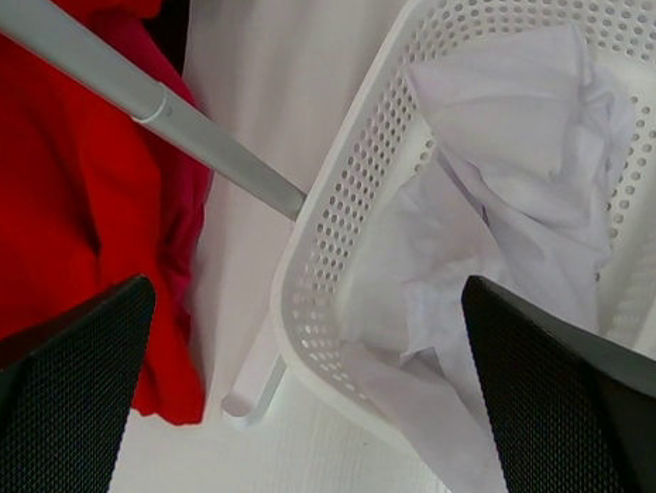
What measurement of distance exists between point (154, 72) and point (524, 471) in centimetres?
49.4

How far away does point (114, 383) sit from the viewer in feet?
0.400

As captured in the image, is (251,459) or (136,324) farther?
(251,459)

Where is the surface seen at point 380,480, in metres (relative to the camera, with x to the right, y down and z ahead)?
(0.040, 0.180, 0.435)

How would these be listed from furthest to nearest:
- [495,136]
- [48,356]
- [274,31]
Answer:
[274,31] → [495,136] → [48,356]

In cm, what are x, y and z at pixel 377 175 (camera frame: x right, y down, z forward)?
(4.2, -6.1, 47.3)

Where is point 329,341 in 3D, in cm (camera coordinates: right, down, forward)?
(0.1, 7.5, 44.5)

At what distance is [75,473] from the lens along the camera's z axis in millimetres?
104

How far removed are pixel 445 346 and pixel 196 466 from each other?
262 millimetres

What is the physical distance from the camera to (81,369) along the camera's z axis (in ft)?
0.344

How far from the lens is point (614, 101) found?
0.411m

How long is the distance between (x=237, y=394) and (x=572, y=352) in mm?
413

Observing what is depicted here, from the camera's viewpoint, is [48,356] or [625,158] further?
[625,158]

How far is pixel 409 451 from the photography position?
34.6cm

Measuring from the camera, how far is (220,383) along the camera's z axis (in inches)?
19.88

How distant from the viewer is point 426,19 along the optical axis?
44.1 cm

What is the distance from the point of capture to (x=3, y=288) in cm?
41.9

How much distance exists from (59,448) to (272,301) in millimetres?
312

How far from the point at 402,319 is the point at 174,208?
0.234 m

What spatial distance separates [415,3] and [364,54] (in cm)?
11.5

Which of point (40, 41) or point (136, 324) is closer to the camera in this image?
point (136, 324)

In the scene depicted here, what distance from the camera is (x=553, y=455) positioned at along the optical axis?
9.8 centimetres

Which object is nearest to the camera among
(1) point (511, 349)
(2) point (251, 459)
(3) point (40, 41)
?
(1) point (511, 349)
